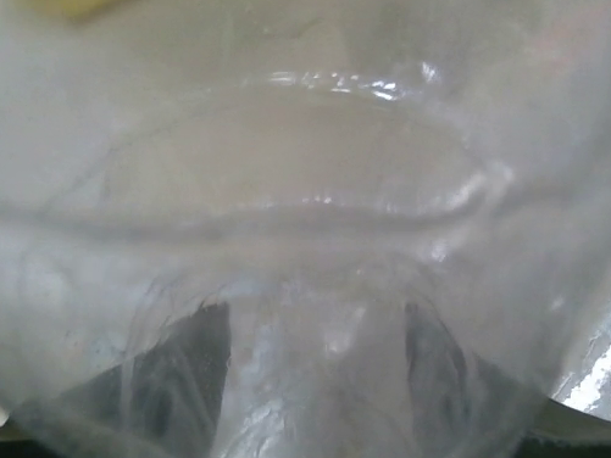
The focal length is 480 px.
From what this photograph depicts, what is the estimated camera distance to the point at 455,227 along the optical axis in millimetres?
210

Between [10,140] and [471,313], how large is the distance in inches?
10.46

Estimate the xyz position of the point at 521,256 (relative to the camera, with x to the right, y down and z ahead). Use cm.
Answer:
(9.3, 1.2, 19.7)

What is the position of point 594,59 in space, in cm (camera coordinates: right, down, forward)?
(13.8, -8.2, 21.8)

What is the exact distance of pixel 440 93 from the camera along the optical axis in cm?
23.0

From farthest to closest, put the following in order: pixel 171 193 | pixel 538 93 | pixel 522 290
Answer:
pixel 171 193 > pixel 538 93 > pixel 522 290

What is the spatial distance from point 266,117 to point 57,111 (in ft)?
0.407

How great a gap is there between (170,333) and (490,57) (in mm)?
206

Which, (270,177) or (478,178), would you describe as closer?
(478,178)

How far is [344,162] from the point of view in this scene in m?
0.231

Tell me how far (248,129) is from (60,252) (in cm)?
11.8

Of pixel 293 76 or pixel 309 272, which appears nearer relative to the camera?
pixel 309 272

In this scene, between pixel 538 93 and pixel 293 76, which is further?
pixel 293 76

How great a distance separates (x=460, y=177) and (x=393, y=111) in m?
0.048

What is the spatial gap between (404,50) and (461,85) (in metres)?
0.036

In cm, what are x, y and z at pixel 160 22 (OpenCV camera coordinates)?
(-8.3, -11.9, 28.5)

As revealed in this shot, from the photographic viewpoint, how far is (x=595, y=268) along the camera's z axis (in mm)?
188

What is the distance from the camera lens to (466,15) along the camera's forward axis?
0.790ft

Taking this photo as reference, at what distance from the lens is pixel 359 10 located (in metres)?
0.256

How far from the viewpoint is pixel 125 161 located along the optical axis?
0.260m

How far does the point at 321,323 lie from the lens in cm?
21.4

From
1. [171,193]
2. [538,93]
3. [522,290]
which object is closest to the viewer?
[522,290]

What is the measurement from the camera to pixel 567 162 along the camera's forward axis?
205mm
